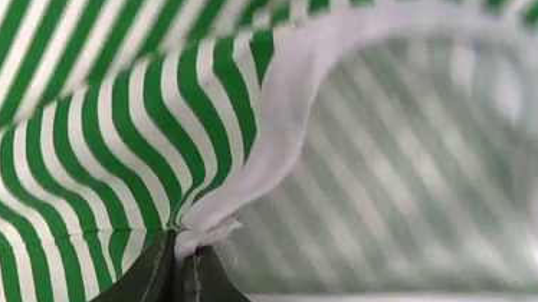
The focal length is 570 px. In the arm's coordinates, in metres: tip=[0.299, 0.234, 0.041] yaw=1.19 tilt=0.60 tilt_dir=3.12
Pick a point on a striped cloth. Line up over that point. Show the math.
Striped cloth: at (13, 33)
Spot straight below the gripper: (202, 215)
Error right in the image: about -0.059 m
Error up in the image: about 0.052 m
Image right, in the arm's axes = (cos(yaw), sin(yaw)) = (cos(1.19), sin(1.19)) = (0.372, 0.928)
Image up, in the arm's axes = (-sin(yaw), cos(yaw)) = (-0.928, 0.372)
Move = error right * image right + error up * image up = -0.059 * (0.372, 0.928) + 0.052 * (-0.928, 0.372) = (-0.070, -0.035) m
Target = tip + move = (0.299, 0.234) + (-0.070, -0.035) = (0.229, 0.199) m
Distance to move = sqrt((-0.070)^2 + (-0.035)^2) = 0.078 m
Already lined up (within 0.02 m)? 0.078 >= 0.02, so no
